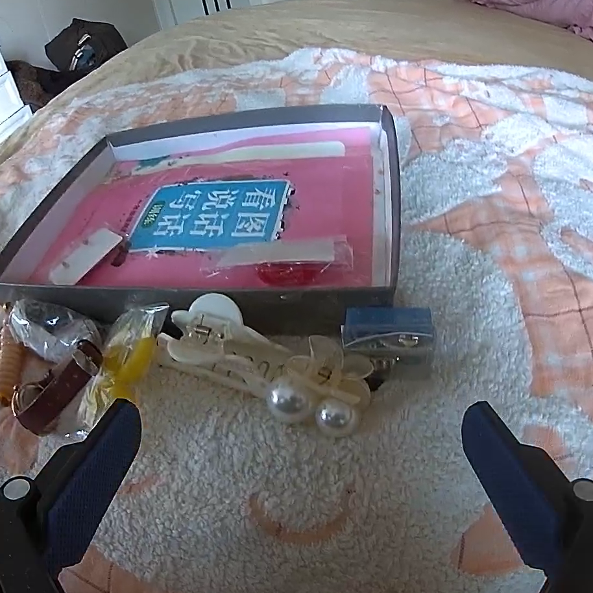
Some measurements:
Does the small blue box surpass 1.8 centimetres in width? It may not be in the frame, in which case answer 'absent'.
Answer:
Yes
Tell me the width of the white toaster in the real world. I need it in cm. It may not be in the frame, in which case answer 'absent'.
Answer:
absent
